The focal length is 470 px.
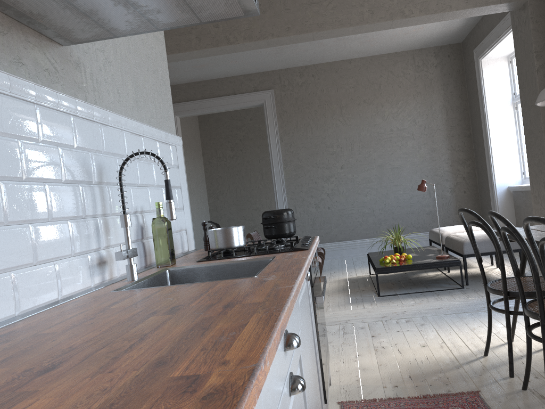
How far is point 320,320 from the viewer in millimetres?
2217

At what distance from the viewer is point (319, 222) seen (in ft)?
26.1

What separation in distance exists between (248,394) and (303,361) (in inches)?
34.1

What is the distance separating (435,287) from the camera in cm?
490

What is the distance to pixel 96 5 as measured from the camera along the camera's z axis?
139cm

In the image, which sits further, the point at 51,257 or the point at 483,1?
the point at 483,1

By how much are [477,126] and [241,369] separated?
24.6 ft

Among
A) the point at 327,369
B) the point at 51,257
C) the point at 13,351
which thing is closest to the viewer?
the point at 13,351

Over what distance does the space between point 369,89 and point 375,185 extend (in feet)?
5.26

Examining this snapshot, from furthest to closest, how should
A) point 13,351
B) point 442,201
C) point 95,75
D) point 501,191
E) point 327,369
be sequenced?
1. point 442,201
2. point 501,191
3. point 327,369
4. point 95,75
5. point 13,351

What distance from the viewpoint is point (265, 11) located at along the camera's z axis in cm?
492

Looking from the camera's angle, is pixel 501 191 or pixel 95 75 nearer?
pixel 95 75

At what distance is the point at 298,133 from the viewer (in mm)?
7966

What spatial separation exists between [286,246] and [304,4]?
3474mm

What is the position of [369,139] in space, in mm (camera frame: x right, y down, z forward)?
(1271, -1078, 7856)

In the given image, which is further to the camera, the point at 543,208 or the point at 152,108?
the point at 543,208

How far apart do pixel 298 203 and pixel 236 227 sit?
5.84 m

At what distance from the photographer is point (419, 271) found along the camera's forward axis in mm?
5917

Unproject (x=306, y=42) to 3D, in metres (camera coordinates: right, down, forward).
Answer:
(0.19, -2.33, 6.79)

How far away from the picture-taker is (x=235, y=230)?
2.15 metres

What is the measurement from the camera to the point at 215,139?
1049 cm

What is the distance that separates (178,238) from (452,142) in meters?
6.26

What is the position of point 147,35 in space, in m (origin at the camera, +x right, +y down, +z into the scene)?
(-0.78, -0.90, 2.53)
